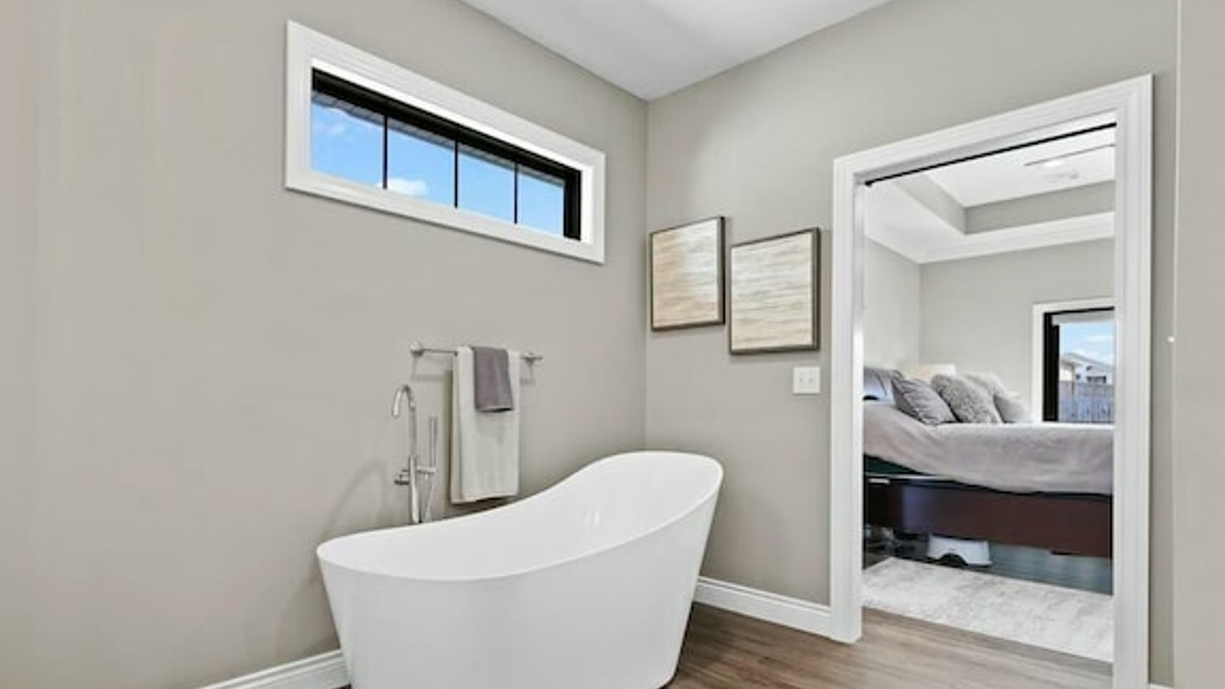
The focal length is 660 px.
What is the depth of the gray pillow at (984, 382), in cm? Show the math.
Opposite edges: (963, 374), (1010, 392)
Real span ≈ 41.9 cm
Span in the image = √((1010 − 963)² + (392 − 374)²) = 50 px
Distance from the camera = focal length × real span / span in the image = 660 × 41.9 / 50 = 553.1 cm
